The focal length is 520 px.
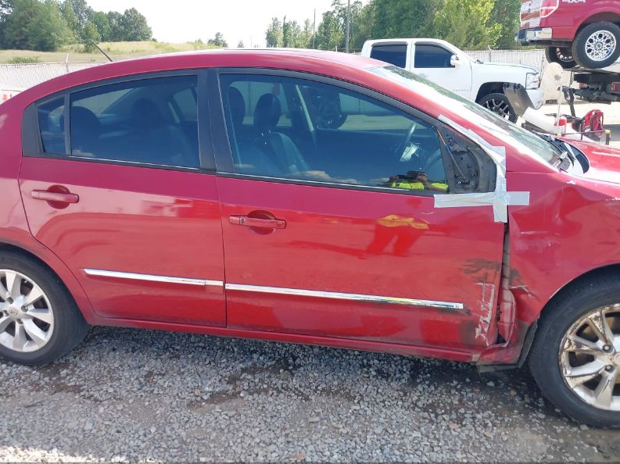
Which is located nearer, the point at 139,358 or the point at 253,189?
the point at 253,189

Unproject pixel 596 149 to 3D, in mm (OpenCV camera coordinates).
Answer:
(1721, -496, 3139)

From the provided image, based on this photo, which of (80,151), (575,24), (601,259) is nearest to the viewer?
(601,259)

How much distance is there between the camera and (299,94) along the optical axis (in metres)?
2.68

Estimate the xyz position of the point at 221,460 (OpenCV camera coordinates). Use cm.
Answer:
(-41, 105, 241)

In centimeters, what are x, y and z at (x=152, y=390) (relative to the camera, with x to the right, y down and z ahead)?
(-88, 88, 291)

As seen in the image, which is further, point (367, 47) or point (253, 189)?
point (367, 47)

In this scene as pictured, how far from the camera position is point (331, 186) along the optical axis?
2520mm

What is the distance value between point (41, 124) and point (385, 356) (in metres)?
2.39

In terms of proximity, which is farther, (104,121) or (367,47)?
(367,47)

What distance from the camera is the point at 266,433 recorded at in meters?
2.56

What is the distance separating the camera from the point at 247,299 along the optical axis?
8.92 ft

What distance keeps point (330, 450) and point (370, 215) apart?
3.65 feet

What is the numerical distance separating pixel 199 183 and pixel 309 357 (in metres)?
1.29

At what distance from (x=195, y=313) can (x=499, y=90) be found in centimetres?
1130

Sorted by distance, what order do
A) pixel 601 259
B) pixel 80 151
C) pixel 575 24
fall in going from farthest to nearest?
pixel 575 24 > pixel 80 151 > pixel 601 259

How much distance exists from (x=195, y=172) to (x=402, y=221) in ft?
3.49

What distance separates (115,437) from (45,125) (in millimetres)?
1704

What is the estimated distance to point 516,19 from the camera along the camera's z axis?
49396 millimetres

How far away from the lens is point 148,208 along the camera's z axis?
2.66 metres

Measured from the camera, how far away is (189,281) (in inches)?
108

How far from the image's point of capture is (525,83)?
39.1 feet

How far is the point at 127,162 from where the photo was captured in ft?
9.02
